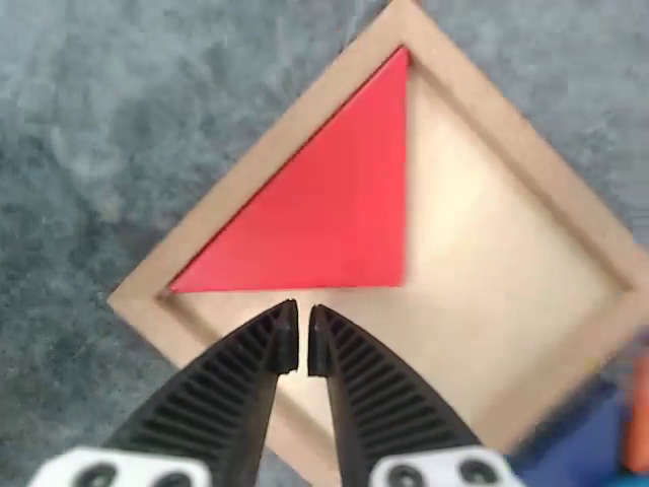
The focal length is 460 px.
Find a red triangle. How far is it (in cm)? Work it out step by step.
Location: (326, 218)
Endpoints: (283, 165), (401, 279)
Apparent size = √((401 - 283)² + (279 - 165)²) = 164 px
True size ≈ 4.9 cm
Distance = focal length × true size / apparent size = 460 × 4.9 / 164 = 13.7 cm
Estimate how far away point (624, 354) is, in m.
0.149
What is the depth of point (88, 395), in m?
0.145
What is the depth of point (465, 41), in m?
0.137
